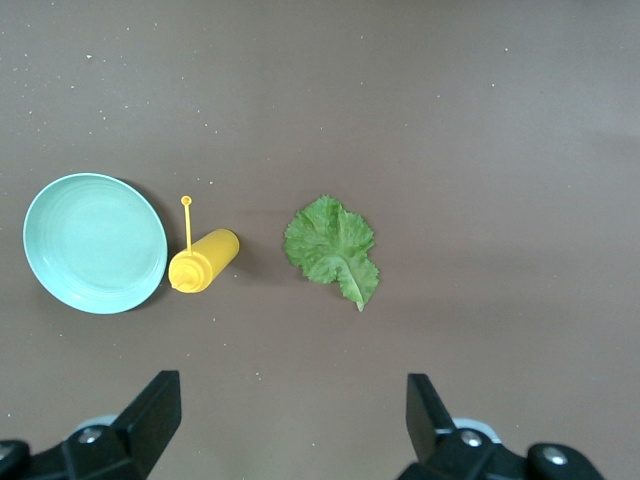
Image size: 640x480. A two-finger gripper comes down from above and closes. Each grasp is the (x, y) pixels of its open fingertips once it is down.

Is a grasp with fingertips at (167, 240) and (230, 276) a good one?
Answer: Yes

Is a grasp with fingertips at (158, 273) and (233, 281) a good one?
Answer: Yes

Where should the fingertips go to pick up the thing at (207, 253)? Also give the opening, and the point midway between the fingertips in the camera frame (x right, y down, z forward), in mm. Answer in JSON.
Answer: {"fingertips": [[163, 262], [227, 273]], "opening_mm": 73, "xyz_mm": [-142, 29, 431]}

